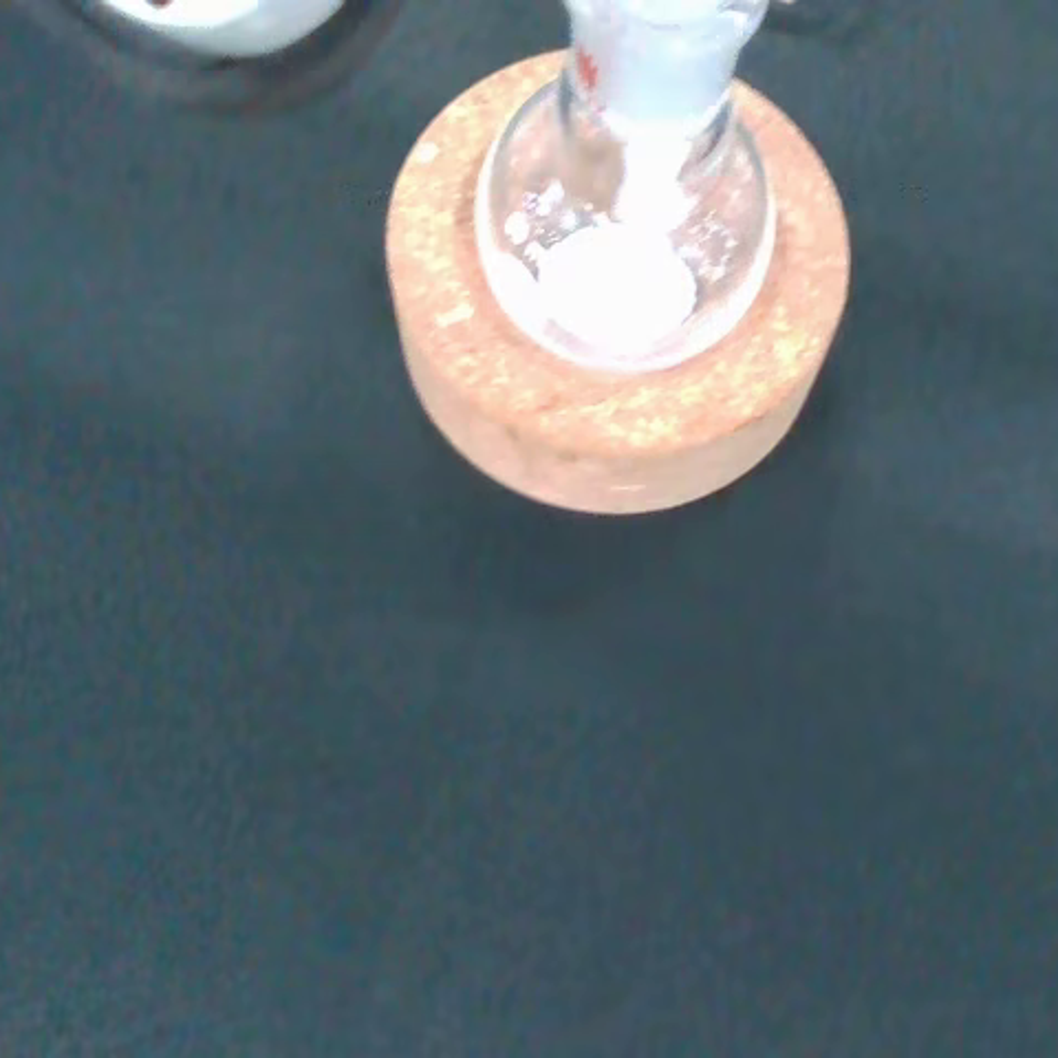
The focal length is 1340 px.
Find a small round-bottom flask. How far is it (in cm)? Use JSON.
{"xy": [624, 203], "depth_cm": 21.0}
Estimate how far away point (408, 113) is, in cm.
26.8
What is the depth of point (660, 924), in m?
0.222
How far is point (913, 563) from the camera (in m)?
0.249
